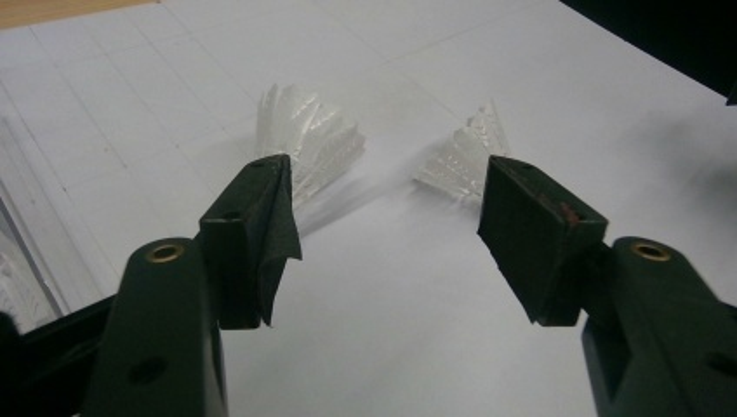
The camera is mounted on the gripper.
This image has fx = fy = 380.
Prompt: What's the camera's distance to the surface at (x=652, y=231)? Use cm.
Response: About 25.8 centimetres.

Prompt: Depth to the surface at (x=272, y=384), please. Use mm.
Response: About 162 millimetres.

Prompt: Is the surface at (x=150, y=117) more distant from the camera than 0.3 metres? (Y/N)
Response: N.

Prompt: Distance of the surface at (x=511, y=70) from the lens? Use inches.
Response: About 13.8 inches.

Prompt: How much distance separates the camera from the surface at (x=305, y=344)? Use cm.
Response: About 17.4 centimetres.

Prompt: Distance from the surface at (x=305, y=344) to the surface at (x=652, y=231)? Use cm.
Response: About 24.5 centimetres.

